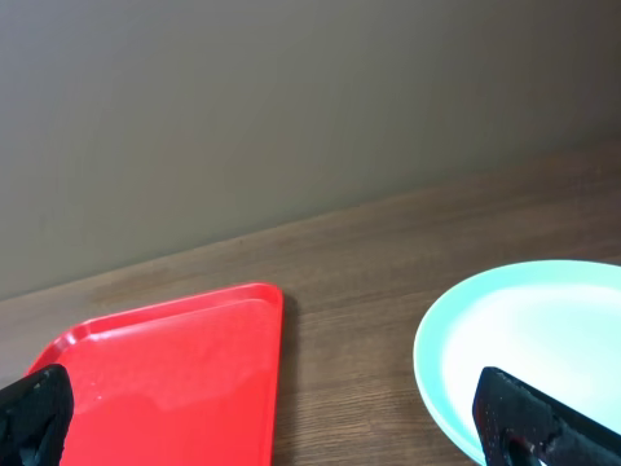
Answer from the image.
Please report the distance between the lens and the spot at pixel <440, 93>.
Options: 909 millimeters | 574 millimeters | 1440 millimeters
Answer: 574 millimeters
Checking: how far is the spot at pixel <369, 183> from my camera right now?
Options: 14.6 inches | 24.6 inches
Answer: 24.6 inches
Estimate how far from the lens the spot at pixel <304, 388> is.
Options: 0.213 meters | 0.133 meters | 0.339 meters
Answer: 0.339 meters
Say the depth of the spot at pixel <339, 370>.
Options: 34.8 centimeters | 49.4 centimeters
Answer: 34.8 centimeters
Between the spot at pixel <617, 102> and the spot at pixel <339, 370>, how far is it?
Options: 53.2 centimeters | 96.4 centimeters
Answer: 53.2 centimeters
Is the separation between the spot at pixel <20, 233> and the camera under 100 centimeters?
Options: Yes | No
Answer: Yes
